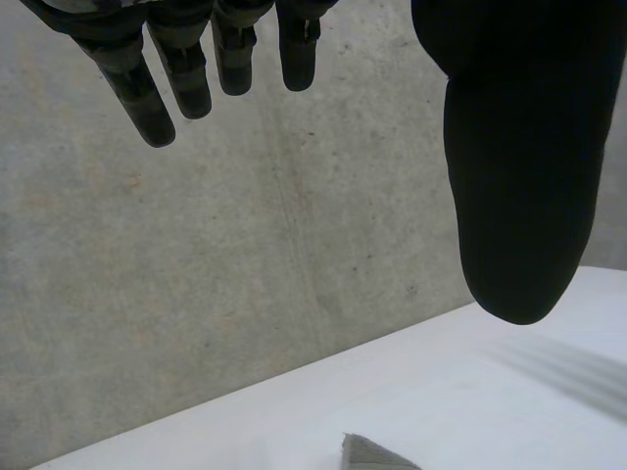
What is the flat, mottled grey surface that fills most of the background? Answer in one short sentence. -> It looks like a concrete wall.
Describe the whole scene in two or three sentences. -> Black robotic fingers reach down from the top of the view, with a thick one on the right and four thinner ones on the left. Below them is a smooth white surface, with a mottled grey wall behind it. A small part of a grey object pokes into view at the bottom edge.
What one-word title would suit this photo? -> Robotics
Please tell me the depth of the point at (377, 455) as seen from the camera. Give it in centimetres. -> about 45.2cm
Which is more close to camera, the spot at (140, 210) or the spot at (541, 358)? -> the spot at (541, 358)
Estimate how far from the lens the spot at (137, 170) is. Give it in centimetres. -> about 64.3cm
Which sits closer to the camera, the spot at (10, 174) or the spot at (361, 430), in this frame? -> the spot at (361, 430)
